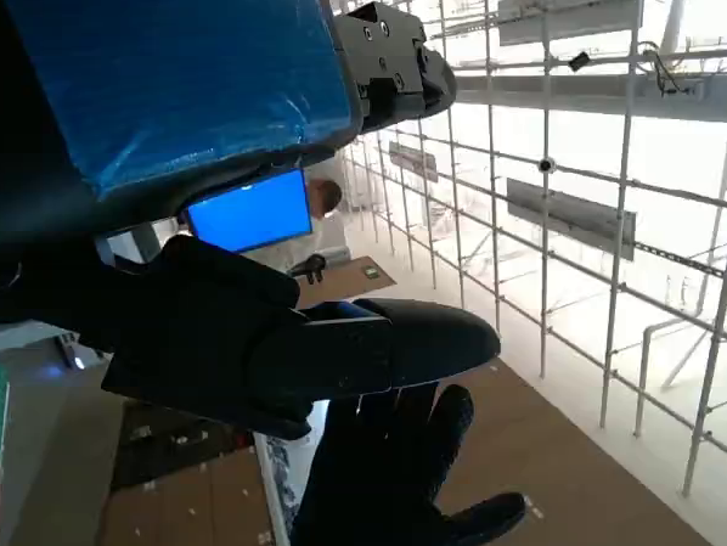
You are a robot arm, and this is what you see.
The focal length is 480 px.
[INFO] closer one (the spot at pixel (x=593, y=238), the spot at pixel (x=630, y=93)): The spot at pixel (x=630, y=93)
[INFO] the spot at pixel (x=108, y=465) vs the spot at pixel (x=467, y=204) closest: The spot at pixel (x=108, y=465)
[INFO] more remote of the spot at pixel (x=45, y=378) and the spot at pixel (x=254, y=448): The spot at pixel (x=254, y=448)
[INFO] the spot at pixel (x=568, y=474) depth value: 2.14m
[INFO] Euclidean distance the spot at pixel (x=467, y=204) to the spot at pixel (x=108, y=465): 2.79m
